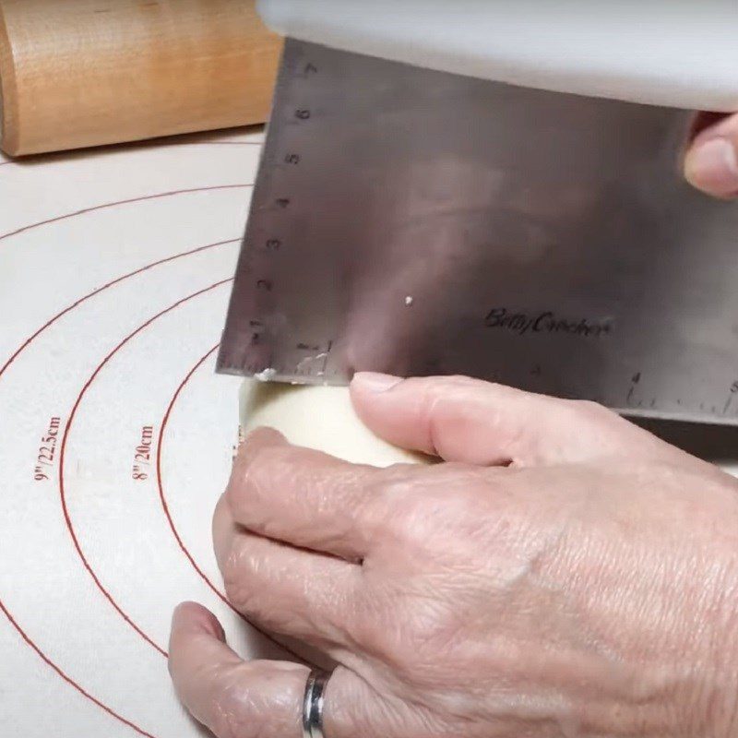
The ball of dough at pixel (318, 422) is at a depth of 36 centimetres.
